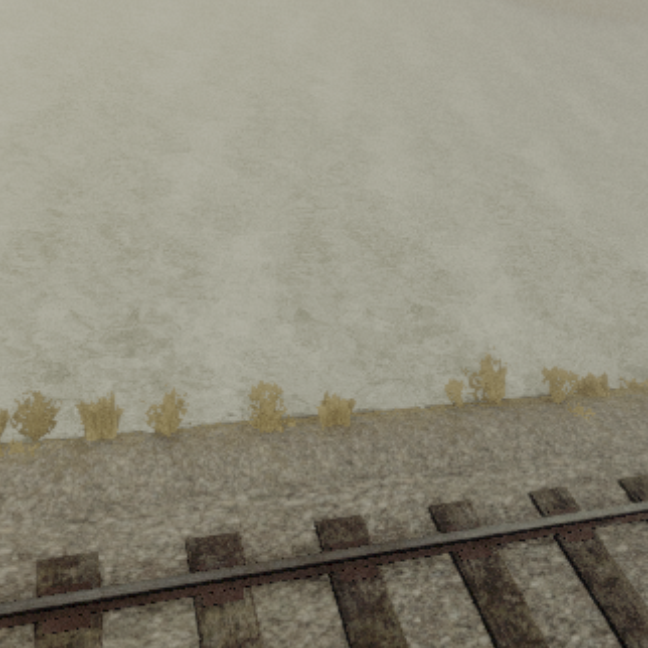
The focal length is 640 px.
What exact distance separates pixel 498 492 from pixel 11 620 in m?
5.50

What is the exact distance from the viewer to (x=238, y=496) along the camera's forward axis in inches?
304

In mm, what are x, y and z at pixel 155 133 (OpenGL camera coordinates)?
(-4159, 4725, -15105)

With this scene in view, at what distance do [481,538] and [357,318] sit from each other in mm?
4795

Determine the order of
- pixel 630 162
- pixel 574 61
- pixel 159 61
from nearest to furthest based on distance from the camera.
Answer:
1. pixel 159 61
2. pixel 630 162
3. pixel 574 61

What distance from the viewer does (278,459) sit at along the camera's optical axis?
8256mm

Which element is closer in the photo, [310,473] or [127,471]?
[127,471]

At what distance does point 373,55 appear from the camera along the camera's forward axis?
2326 cm

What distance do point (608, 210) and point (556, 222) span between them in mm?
2264

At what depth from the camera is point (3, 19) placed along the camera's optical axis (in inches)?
730

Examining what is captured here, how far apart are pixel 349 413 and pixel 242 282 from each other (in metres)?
3.82

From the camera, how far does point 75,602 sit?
6.17 meters

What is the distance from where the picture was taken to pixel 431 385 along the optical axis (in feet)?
36.1

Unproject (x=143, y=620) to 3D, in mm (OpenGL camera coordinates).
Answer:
(-1678, -2639, -6442)

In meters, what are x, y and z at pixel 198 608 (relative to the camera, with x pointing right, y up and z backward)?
(-1.21, -2.58, -6.59)

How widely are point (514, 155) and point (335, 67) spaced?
23.1ft

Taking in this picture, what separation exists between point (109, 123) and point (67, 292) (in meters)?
6.35

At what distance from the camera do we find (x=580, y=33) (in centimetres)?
3376

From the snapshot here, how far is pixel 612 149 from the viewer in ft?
69.1

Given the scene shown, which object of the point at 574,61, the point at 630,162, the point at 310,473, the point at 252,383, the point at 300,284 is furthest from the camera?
the point at 574,61

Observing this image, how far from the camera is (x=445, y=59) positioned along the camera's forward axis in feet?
81.3

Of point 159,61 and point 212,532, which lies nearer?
point 212,532

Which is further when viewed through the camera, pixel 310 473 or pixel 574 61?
pixel 574 61
